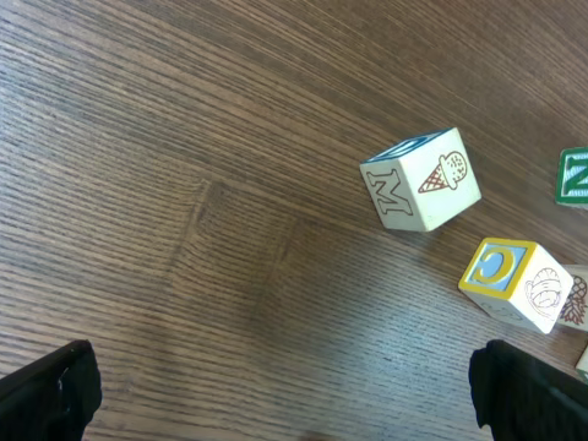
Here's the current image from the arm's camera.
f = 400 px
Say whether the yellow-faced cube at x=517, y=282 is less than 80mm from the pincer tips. no
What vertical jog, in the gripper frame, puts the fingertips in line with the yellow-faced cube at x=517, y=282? 23mm down
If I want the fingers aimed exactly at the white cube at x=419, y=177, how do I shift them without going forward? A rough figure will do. 47mm to the right / 23mm up
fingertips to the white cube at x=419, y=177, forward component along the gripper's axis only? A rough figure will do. about 66mm
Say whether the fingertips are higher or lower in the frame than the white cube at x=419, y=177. lower
